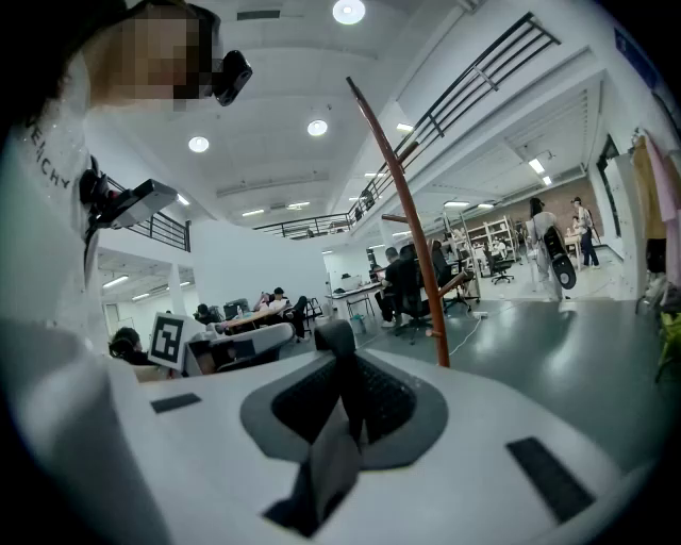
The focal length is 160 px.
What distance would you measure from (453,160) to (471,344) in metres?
2.90

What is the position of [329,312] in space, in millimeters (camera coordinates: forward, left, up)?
(2905, 266, -791)

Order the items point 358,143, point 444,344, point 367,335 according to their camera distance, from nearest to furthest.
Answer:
point 444,344, point 367,335, point 358,143

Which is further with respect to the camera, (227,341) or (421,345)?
(421,345)

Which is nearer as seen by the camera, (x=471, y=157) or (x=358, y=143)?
(x=471, y=157)

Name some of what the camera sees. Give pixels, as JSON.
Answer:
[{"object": "black backpack strap", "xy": [336, 351]}]

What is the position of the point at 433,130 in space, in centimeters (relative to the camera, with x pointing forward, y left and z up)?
(234.6, -178.6, 277.1)

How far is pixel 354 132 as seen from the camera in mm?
4035

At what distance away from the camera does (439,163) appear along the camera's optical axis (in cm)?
245.6

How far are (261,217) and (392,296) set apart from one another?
19.408ft

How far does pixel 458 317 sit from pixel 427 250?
2414 mm

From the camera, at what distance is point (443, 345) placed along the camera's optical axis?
38.5cm

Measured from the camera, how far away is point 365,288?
95.80 inches

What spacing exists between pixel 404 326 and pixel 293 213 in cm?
570.5

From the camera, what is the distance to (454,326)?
6.258 ft

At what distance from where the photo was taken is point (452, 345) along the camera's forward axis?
4.934 ft

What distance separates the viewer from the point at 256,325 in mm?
2660

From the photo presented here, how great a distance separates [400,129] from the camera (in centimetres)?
315.4
